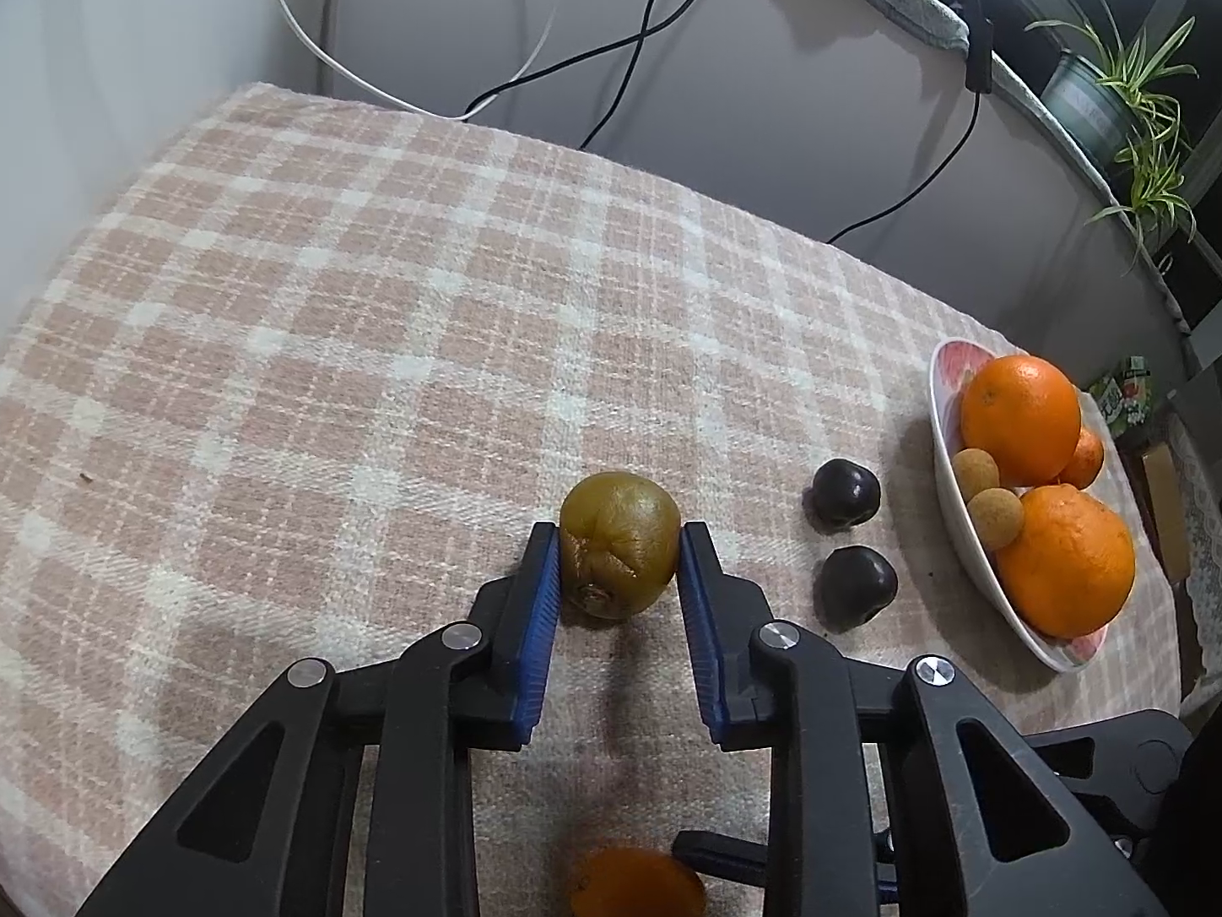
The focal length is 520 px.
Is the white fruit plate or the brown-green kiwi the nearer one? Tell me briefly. The brown-green kiwi, it seems.
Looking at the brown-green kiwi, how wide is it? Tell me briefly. About 2.6 cm, judging by the image.
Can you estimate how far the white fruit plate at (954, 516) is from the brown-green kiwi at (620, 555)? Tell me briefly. I get 13.4 cm.
